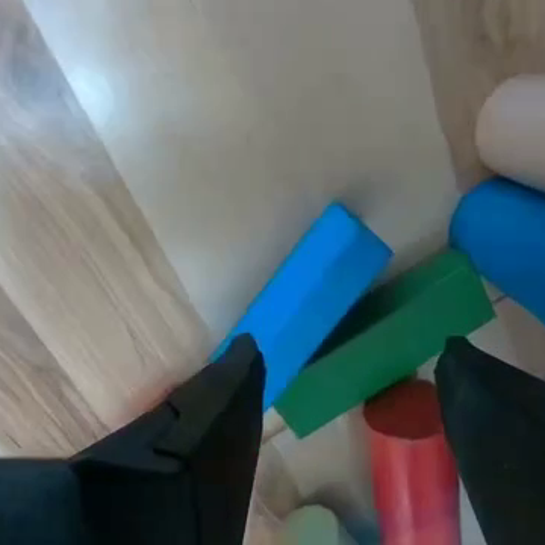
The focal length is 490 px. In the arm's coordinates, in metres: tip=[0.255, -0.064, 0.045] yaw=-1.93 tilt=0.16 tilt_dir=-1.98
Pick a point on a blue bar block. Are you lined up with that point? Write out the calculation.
Blue bar block: pixel (339, 256)
Spot straight below the gripper: (327, 320)
Gap right in the picture ≈ 0.003 m
Gap up in the picture ≈ 0.018 m
Picture right, in the arm's axes = (cos(yaw), sin(yaw)) = (cos(-1.93), sin(-1.93)) = (-0.352, -0.936)
Picture up, in the arm's axes = (-sin(yaw), cos(yaw)) = (0.936, -0.352)
Move = gap right · picture right + gap up · picture up = 0.003 · (-0.352, -0.936) + 0.018 · (0.936, -0.352) = (0.016, -0.009) m
Goal = tip + move = (0.255, -0.064) + (0.016, -0.009) = (0.271, -0.073) m
Length of the move = √(0.016² + (-0.009)²) = 0.018 m
Lined up (within 0.02 m)? 0.018 < 0.02, so yes
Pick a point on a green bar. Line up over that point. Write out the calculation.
Green bar: pixel (430, 305)
Spot straight below the gripper: (327, 320)
Gap right in the picture ≈ 0.034 m
Gap up in the picture ≈ -0.002 m
Picture right, in the arm's axes = (cos(yaw), sin(yaw)) = (cos(-1.93), sin(-1.93)) = (-0.352, -0.936)
Picture up, in the arm's axes = (-sin(yaw), cos(yaw)) = (0.936, -0.352)
Move = gap right · picture right + gap up · picture up = 0.034 · (-0.352, -0.936) + (-0.002) · (0.936, -0.352) = (-0.014, -0.031) m
Goal = tip + move = (0.255, -0.064) + (-0.014, -0.031) = (0.241, -0.095) m
Length of the move = √((-0.014)² + (-0.031)²) = 0.034 m
Lined up already (within 0.02 m)? 0.034 ≥ 0.02, so no
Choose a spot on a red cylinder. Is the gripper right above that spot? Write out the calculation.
Red cylinder: pixel (414, 468)
Spot straight below the gripper: (327, 320)
Gap right in the picture ≈ 0.027 m
Gap up in the picture ≈ -0.050 m
Picture right, in the arm's axes = (cos(yaw), sin(yaw)) = (cos(-1.93), sin(-1.93)) = (-0.352, -0.936)
Picture up, in the arm's axes = (-sin(yaw), cos(yaw)) = (0.936, -0.352)
Move = gap right · picture right + gap up · picture up = 0.027 · (-0.352, -0.936) + (-0.050) · (0.936, -0.352) = (-0.056, -0.008) m
Goal = tip + move = (0.255, -0.064) + (-0.056, -0.008) = (0.199, -0.072) m
Length of the move = √((-0.056)² + (-0.008)²) = 0.057 m
Lined up (within 0.02 m)? 0.057 ≥ 0.02, so no
